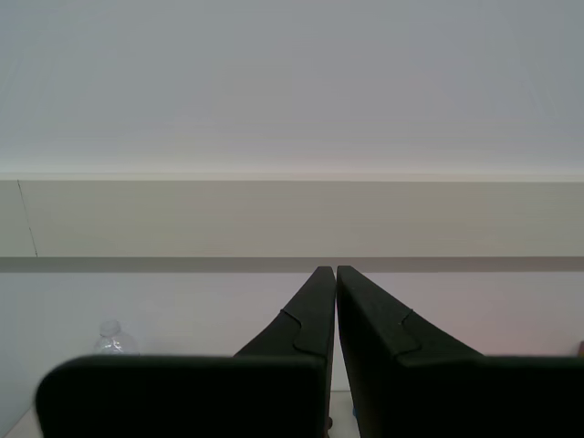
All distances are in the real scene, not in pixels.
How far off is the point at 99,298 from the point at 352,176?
0.47m

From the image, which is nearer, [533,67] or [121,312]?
[533,67]

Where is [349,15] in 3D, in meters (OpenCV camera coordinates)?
(0.063, -0.260, 0.451)

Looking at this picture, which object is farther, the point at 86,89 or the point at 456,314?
the point at 456,314

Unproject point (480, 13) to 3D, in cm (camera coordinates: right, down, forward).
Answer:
(23.2, -26.7, 45.5)

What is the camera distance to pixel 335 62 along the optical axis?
0.47m

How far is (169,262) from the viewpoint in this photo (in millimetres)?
576

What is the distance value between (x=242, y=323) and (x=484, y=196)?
1.444 feet

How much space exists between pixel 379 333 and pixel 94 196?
0.55 m

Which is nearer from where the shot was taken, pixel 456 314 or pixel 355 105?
pixel 355 105

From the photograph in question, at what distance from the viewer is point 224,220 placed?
0.53m

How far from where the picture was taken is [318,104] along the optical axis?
489mm

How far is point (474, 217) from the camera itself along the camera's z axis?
537 mm

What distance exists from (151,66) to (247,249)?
0.29 m

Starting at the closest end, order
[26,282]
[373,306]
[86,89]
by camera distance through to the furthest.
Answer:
[373,306]
[86,89]
[26,282]

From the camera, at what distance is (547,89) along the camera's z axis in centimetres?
49.3

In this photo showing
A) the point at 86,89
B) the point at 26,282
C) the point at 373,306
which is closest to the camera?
the point at 373,306

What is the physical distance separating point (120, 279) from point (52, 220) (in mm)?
136

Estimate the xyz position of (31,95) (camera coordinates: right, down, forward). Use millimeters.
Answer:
(-360, -166, 470)

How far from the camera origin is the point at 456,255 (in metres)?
0.56

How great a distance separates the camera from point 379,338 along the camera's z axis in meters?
0.06

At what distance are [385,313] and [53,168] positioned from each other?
580mm

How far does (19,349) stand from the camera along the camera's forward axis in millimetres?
627
